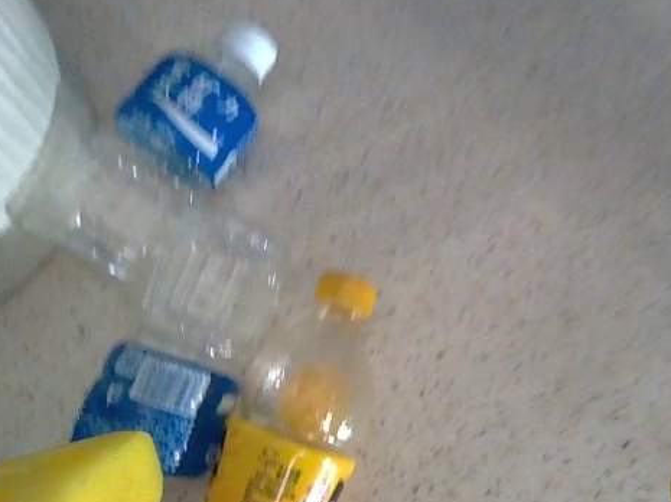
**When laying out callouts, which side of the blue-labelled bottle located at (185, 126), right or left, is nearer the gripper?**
right

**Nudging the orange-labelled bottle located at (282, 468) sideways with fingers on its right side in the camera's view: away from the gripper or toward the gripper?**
away from the gripper

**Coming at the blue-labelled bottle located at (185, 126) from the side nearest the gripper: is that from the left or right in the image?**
right

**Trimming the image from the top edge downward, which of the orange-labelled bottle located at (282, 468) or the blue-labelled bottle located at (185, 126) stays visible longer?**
the orange-labelled bottle

